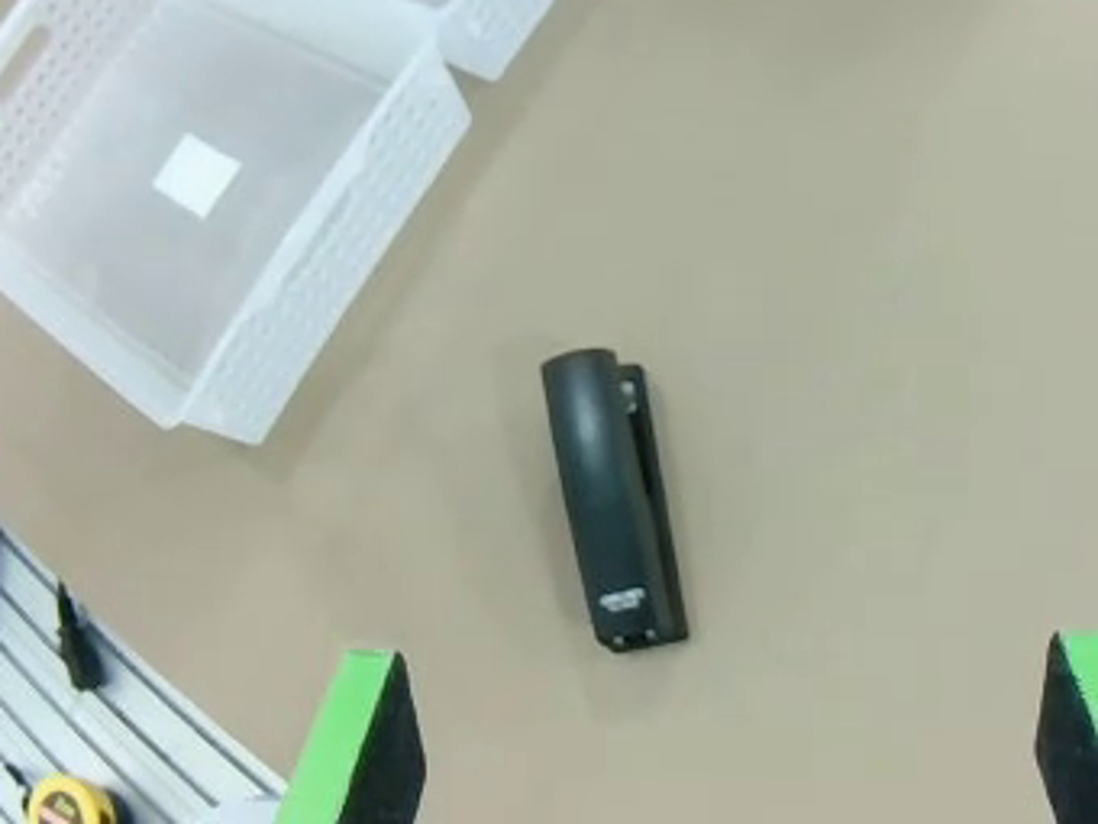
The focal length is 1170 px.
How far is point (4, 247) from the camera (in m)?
0.596
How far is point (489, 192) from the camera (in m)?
0.553
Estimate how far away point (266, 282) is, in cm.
47.6
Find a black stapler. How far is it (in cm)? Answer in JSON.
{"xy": [608, 502], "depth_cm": 43.9}
